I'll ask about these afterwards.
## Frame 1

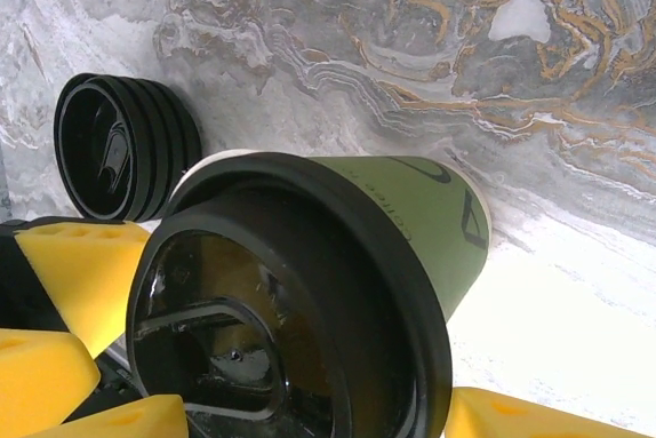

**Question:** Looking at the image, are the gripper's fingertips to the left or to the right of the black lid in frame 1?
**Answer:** right

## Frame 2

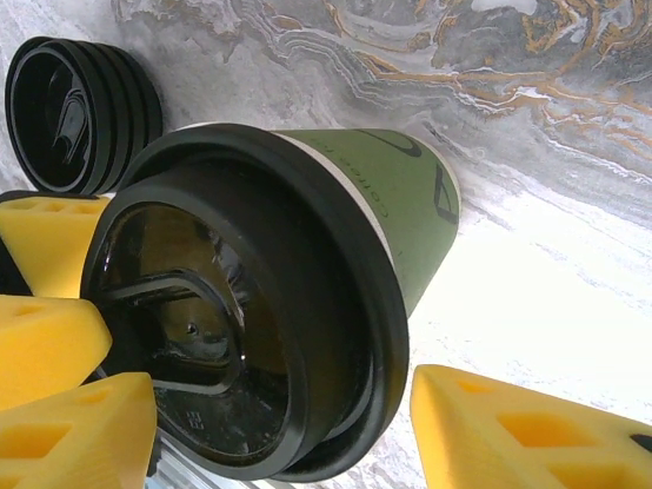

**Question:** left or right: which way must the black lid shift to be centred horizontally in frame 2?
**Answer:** right

